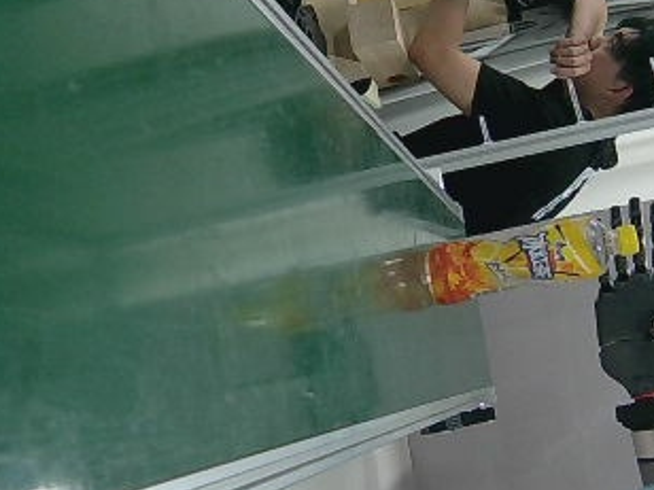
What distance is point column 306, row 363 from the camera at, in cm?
The camera is 53.0 cm from point column 306, row 363.
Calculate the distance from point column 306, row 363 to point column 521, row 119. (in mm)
roughly 1474 mm
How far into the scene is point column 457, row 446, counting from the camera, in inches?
66.5 in, roughly.
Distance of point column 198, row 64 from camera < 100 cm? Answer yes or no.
Yes
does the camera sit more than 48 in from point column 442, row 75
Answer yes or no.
Yes
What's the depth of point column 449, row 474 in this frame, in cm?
Somewhere near 169.2 cm.
